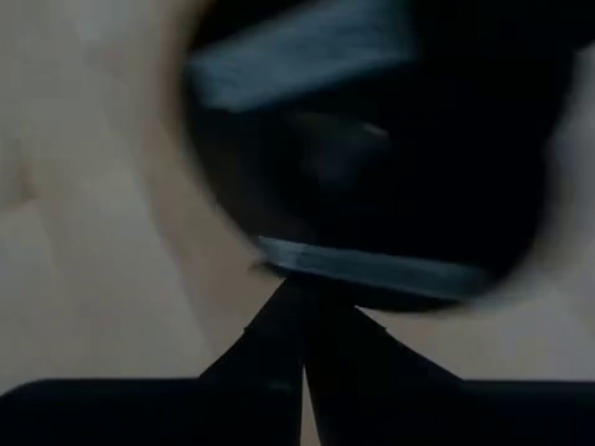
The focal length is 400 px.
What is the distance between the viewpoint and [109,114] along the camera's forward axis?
182mm

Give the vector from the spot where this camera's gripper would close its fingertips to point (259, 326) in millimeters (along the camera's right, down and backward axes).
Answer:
(-8, 0, 35)

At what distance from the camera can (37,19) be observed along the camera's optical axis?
198mm

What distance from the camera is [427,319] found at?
0.159m

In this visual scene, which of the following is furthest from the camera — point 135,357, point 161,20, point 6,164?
point 161,20

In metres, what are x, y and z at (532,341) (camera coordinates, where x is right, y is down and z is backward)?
(0.088, 0.045, -0.158)

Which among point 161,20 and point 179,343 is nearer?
point 179,343

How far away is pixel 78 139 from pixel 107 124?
0.58 inches

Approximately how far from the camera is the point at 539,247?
169 mm

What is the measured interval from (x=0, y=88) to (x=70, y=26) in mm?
47

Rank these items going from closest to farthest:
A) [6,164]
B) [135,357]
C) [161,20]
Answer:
[135,357]
[6,164]
[161,20]

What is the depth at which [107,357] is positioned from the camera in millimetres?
151

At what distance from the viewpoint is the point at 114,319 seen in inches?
6.10

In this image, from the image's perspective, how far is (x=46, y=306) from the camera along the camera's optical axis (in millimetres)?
155

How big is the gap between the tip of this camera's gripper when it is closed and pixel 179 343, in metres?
0.070

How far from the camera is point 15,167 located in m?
0.173

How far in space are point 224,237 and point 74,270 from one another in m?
0.064

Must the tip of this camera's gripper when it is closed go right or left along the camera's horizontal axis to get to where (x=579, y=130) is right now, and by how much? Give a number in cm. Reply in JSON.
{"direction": "right", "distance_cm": 12.1}

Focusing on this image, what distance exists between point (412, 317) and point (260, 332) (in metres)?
0.102

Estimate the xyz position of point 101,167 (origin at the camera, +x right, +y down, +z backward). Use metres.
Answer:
(-0.089, -0.025, -0.174)

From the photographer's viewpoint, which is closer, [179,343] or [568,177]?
[179,343]

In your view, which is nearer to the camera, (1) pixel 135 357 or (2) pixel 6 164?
(1) pixel 135 357

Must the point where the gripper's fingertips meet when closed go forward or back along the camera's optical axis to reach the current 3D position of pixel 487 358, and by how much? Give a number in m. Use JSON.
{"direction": "forward", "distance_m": 0.046}

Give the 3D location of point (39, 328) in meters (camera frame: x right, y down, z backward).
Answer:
(-0.104, 0.043, -0.153)

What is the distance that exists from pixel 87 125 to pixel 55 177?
29 mm

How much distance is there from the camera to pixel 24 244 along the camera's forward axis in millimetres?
163

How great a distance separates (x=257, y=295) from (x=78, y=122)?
11.7 centimetres
